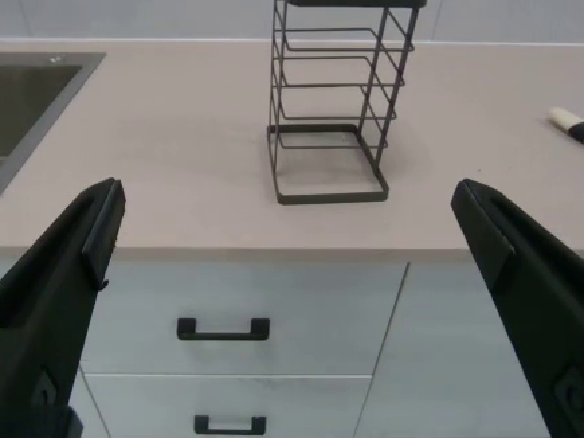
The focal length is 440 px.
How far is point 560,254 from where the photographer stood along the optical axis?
0.10 metres

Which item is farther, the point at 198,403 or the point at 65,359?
the point at 198,403

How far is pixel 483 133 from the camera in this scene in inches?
22.45

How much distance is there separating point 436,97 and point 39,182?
0.53 metres

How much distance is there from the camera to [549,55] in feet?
2.65

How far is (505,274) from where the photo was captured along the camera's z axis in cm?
10.9

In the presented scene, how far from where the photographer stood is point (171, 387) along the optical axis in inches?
21.68

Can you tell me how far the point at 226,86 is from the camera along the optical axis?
649mm

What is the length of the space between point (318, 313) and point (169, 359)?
191mm

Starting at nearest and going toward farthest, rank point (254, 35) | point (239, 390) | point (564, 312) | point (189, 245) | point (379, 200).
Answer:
point (564, 312)
point (189, 245)
point (379, 200)
point (239, 390)
point (254, 35)

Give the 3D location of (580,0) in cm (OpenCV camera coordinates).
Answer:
(52.9, -40.2, 85.0)

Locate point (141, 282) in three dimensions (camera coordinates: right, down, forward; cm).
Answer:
(-14.8, 6.3, 41.9)

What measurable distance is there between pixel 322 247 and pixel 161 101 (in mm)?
352

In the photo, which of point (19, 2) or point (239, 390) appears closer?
point (239, 390)

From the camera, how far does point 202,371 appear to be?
1.732 feet

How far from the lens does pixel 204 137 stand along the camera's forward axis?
20.83 inches

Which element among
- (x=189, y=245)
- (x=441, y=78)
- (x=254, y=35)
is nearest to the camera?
(x=189, y=245)

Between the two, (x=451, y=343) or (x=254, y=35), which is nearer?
(x=451, y=343)

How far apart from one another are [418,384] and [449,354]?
0.07 metres

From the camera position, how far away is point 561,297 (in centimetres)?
8.8

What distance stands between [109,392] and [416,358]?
39.2cm

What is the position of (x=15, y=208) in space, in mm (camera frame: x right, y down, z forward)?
(-275, -10, 414)

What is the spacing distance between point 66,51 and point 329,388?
0.70m
